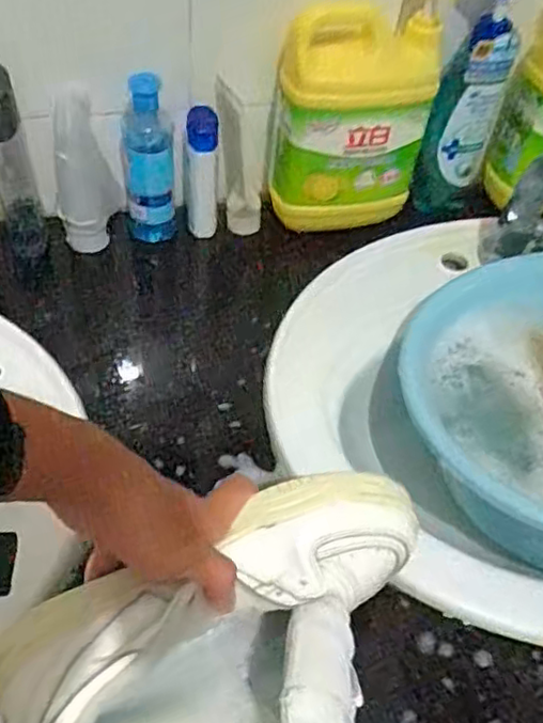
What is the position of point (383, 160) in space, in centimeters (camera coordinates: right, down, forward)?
(10.7, -19.3, 67.0)

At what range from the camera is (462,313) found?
65.3cm

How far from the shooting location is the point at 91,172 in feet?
2.013

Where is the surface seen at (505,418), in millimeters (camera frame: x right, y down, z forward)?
(198, 48, 586)

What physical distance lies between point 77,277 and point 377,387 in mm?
317

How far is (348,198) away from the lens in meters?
0.700

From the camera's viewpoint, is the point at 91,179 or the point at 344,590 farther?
the point at 91,179

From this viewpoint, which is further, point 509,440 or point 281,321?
point 281,321

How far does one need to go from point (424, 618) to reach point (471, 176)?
48.2cm

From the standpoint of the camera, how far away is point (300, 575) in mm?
403

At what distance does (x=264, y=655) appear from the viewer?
0.451 meters

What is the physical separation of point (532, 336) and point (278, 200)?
0.276 meters

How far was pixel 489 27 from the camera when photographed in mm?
633

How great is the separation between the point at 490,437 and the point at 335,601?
23.1 centimetres

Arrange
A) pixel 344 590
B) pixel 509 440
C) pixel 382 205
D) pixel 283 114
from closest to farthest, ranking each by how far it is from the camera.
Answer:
pixel 344 590 → pixel 509 440 → pixel 283 114 → pixel 382 205

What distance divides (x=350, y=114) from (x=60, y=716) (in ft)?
1.719

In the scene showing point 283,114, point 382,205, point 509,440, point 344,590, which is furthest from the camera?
point 382,205

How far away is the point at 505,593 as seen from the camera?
1.607ft

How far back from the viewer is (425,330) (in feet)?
2.096

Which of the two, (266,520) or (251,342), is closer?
(266,520)

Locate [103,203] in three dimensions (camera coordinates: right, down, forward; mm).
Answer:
(-158, -148, 651)

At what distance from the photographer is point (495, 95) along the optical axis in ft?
2.212

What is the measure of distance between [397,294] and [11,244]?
38.5 cm
